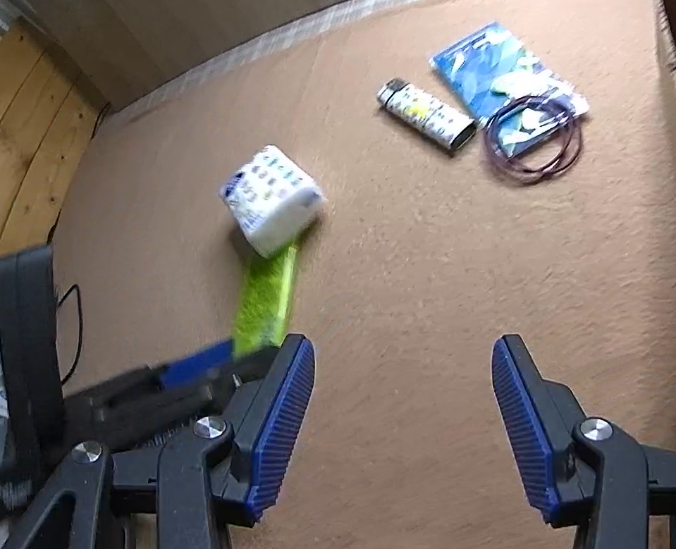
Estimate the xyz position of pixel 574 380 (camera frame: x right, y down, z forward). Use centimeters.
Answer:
(10.3, 5.0, 17.0)

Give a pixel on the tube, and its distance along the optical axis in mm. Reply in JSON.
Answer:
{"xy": [267, 290], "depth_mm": 279}

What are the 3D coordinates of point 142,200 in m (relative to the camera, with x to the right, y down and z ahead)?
(-0.225, -0.078, 0.456)

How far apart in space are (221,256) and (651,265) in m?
0.29

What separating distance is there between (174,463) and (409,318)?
170 mm

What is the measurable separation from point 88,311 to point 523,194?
46.5 centimetres

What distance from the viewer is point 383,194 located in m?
0.27

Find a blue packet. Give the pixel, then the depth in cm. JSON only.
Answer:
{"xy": [502, 77], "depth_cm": 23.8}

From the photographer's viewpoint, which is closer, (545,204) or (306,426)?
(545,204)

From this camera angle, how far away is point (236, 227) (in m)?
0.34

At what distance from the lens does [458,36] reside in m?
0.28

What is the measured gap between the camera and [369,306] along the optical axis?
0.802 ft

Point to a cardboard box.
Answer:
[674, 96]

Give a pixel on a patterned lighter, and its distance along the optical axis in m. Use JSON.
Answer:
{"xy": [426, 114], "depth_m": 0.258}

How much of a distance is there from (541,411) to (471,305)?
13.2 centimetres

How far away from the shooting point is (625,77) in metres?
0.20

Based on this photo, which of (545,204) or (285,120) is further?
(285,120)

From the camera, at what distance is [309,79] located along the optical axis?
360mm

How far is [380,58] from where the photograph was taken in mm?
318

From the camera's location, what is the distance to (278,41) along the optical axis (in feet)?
1.41

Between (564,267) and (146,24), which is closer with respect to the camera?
(564,267)
